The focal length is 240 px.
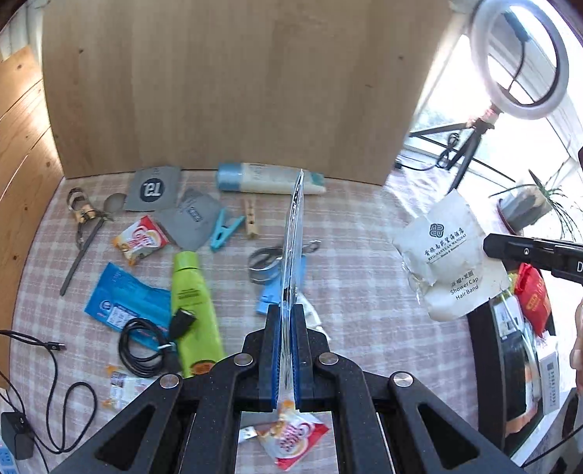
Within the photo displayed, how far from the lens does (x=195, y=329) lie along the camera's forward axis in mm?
184

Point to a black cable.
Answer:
(142, 347)

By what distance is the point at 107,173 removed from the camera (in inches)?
10.46

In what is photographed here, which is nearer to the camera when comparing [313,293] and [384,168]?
[313,293]

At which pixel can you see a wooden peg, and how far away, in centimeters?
(250, 218), 25.9 centimeters

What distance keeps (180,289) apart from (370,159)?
11.33 inches

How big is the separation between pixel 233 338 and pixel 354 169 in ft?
0.877

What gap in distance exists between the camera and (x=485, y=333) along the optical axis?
22.1 cm

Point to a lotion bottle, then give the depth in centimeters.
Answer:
[267, 182], 27.9 centimeters

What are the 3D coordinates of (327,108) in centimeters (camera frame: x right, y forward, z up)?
(4.2, 25.0, 15.0)

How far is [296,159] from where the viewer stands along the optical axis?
303 millimetres

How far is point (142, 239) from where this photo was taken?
22.3 centimetres

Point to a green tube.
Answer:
(193, 296)

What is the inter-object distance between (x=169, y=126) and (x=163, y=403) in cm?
28.8

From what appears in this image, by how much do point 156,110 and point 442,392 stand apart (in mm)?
473

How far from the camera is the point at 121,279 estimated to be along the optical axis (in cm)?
19.7

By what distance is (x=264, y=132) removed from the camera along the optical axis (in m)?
0.271

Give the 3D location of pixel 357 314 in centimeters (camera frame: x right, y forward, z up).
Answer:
(6.9, 23.5, -8.0)

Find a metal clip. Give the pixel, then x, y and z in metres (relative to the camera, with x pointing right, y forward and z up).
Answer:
[265, 259], at (-0.026, 0.241, -0.023)

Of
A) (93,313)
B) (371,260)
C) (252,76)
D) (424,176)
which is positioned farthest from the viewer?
(424,176)

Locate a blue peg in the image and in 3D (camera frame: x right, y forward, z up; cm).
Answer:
(224, 228), at (-7.0, 24.6, 0.9)

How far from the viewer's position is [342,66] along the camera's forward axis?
0.209m

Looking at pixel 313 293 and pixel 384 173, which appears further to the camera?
pixel 384 173
